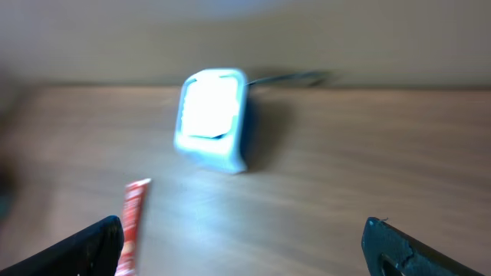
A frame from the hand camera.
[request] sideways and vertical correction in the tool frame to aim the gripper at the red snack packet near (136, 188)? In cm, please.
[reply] 18.1cm left; 18.0cm down
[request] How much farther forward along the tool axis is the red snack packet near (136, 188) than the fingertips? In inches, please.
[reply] roughly 10.7in
